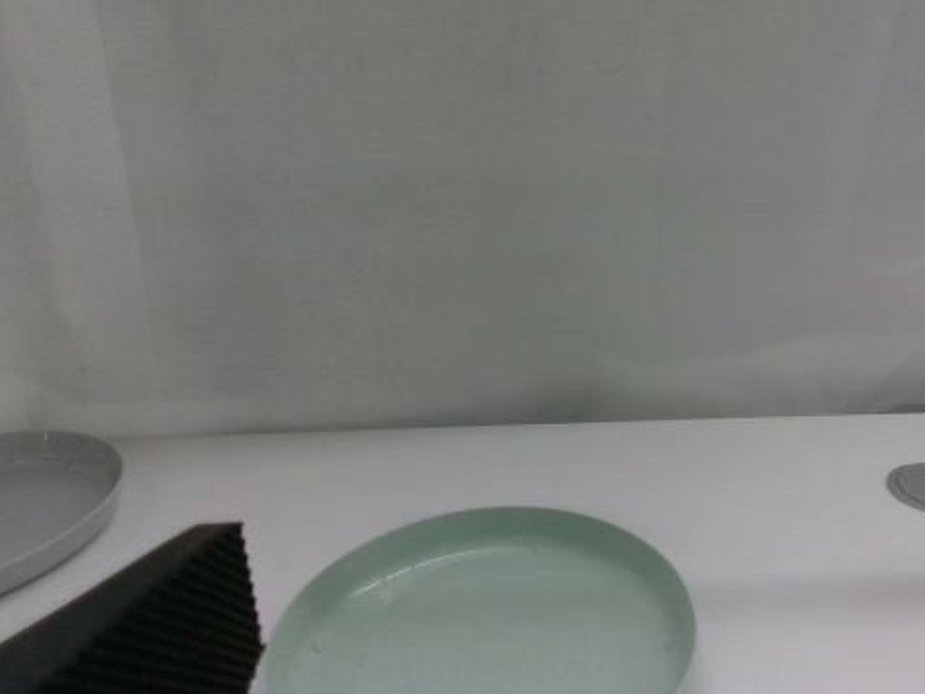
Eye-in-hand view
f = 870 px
Fingertips: closer than 200 millimeters to the pale green round plastic bowl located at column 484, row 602? Yes or no?
No

